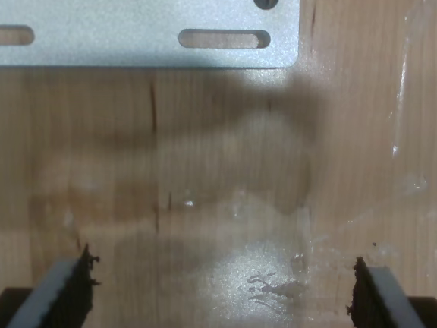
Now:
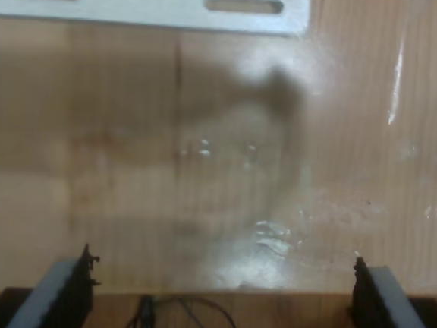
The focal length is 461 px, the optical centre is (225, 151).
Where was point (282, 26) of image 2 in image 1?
[270, 59]
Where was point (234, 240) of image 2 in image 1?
[227, 297]
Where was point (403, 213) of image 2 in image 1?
[412, 254]
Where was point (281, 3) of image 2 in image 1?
[267, 35]
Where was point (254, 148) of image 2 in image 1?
[244, 194]
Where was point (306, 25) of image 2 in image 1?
[296, 56]
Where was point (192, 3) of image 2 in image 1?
[164, 39]
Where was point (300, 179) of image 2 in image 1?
[297, 225]
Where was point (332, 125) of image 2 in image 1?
[330, 163]
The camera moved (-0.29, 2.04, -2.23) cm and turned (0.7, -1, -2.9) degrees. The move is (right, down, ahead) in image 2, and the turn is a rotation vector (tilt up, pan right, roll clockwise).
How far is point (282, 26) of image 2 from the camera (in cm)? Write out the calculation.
Same point in image 1: (270, 59)
Lens distortion: small
With the camera's turn undone = (270, 59) rotated by (-0.7, 1, 2.9) degrees = (282, 67)
Parallax in y = 67 - 26 = 41 px
Pixels from centre = 67 - 151 = -84 px
Depth = (focal length * move down - pixels from centre * move ahead) / parallax = (461 * 2.04 - (-84) * (-2.23)) / 41 = (940.44 - 187.32) / 41 = 753.12 / 41 = 18.4 cm
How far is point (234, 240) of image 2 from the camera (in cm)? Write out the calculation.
Same point in image 1: (227, 297)
Lens distortion: small
With the camera's turn undone = (227, 297) rotated by (-0.7, 1, 2.9) degrees = (228, 303)
Parallax in y = 303 - 240 = 63 px
Pixels from centre = 303 - 151 = 152 px
Depth = (focal length * move down - pixels from centre * move ahead) / parallax = (461 * 2.04 - 152 * (-2.23)) / 63 = (940.44 - (-338.96)) / 63 = 1279.4 / 63 = 20.3 cm
